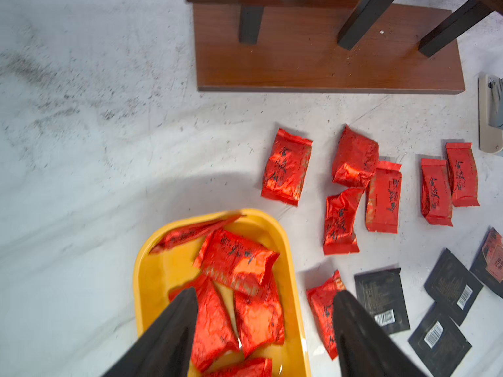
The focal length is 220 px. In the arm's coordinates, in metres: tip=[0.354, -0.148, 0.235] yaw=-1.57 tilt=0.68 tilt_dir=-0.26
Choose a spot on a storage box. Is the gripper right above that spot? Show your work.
Storage box: at (157, 276)
Where the gripper would land: (236, 249)
Offset right in the image ≈ -0.091 m
Offset up in the image ≈ -0.030 m
Image right, in the arm's axes = (cos(yaw), sin(yaw)) = (cos(-1.57), sin(-1.57)) = (0.001, -1.000)
Image up, in the arm's axes = (-sin(yaw), cos(yaw)) = (1.000, 0.001)
Move = offset right · image right + offset up · image up = -0.091 · (0.001, -1.000) + (-0.030) · (1.000, 0.001) = (-0.030, 0.091) m
Goal = tip + move = (0.354, -0.148) + (-0.030, 0.091) = (0.324, -0.057) m
Distance to move = √((-0.030)² + 0.091²) = 0.096 m
Lined up (within 0.02 m)? 0.096 ≥ 0.02, so no
